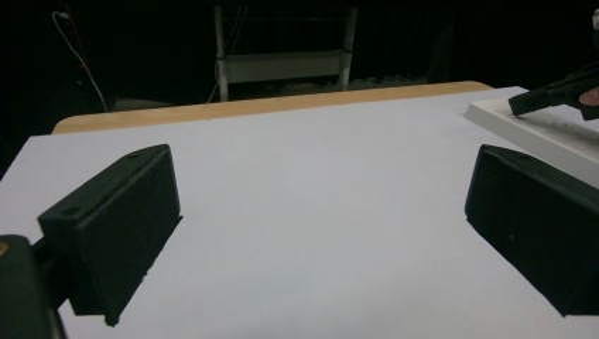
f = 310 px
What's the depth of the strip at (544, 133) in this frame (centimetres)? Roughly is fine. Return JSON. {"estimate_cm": 38}
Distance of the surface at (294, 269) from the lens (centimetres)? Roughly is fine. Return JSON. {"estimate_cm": 22}
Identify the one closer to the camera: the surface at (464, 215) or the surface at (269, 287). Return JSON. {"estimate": "surface at (269, 287)"}
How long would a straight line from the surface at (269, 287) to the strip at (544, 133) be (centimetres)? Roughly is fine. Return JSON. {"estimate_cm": 39}
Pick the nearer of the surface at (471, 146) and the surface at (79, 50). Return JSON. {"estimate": "surface at (471, 146)"}
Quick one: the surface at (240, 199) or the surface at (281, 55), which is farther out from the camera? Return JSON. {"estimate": "surface at (281, 55)"}
